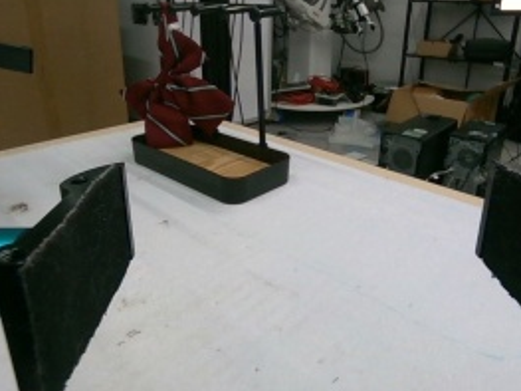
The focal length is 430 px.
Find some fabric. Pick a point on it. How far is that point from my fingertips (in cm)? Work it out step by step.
Where the fingertips would meet: at (293, 192), depth ~ 11.2 cm
Fabric: at (177, 102), depth ~ 55.7 cm
Forward = object depth - fingertip depth = 55.7 - 11.2 = 44.5 cm
Right of the fingertips ~ -11.5 cm
Down from the fingertips ~ -9.1 cm
Straight-line distance = sqrt(forward**2 + right**2 + down**2) = sqrt(44.5**2 + (-11.5)**2 + (-9.1)**2) = 46.9 cm
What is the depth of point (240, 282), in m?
0.320
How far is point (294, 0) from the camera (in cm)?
272.2
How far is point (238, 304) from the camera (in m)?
0.298
